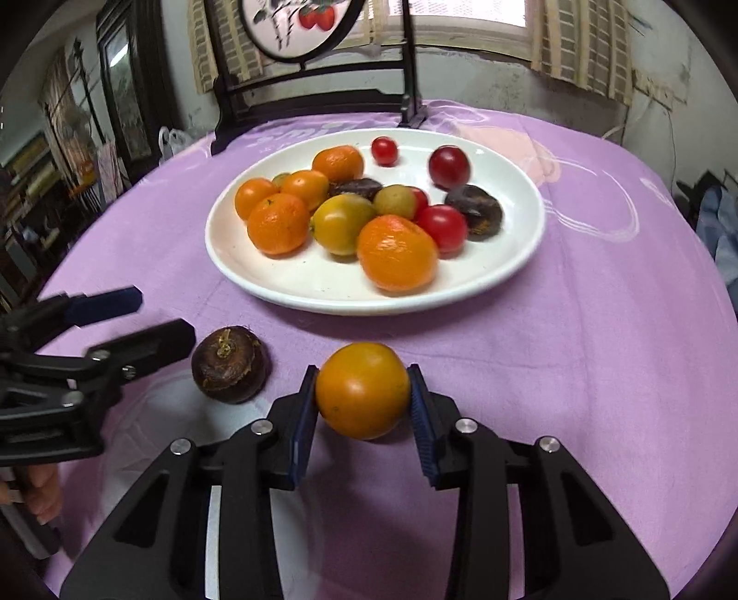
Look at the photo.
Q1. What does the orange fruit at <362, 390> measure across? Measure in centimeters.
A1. 3.6 cm

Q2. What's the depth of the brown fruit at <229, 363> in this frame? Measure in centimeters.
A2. 12.3 cm

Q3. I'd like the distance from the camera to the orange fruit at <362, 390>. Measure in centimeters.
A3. 9.6 cm

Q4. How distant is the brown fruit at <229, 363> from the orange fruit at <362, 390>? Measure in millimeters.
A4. 70 mm

